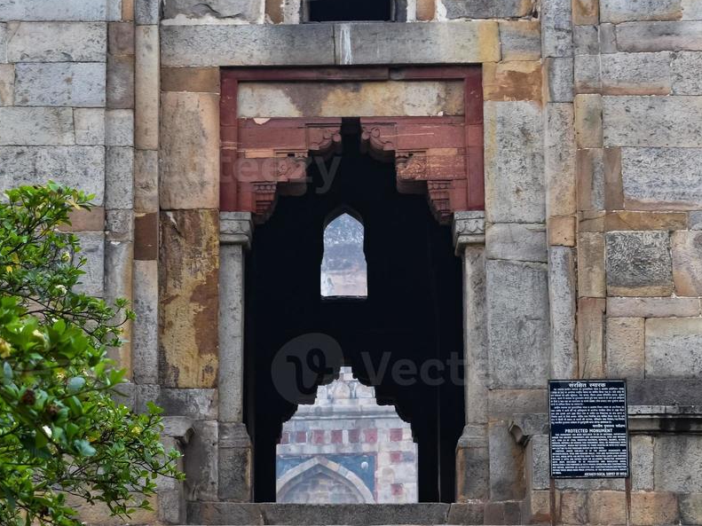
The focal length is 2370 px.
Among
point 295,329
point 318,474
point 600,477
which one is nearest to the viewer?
point 600,477

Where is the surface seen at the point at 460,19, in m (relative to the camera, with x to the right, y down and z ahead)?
(0.87, -1.93, 18.74)

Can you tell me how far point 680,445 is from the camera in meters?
17.3

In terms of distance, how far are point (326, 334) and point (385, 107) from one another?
7547 mm

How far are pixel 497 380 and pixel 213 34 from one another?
352 centimetres

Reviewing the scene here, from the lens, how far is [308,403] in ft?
81.6

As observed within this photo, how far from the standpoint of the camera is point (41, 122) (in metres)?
18.0

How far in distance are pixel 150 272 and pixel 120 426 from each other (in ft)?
12.7

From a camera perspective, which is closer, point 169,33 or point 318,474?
point 169,33

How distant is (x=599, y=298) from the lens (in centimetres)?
1784

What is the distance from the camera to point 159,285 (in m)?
18.1

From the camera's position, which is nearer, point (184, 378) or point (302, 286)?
point (184, 378)

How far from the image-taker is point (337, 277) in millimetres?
56443

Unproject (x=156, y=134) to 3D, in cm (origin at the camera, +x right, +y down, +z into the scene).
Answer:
(-150, -99, 1826)

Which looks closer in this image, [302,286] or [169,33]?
[169,33]

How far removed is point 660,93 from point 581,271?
1.51m

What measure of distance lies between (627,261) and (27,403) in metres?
8.74

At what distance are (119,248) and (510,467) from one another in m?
3.39

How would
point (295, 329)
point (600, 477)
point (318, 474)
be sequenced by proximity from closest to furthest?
point (600, 477), point (295, 329), point (318, 474)

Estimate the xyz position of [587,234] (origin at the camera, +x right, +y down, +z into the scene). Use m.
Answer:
(1.79, -0.22, 17.99)

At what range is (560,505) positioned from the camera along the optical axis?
17140 mm

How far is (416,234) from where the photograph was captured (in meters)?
25.6

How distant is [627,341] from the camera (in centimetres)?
1766
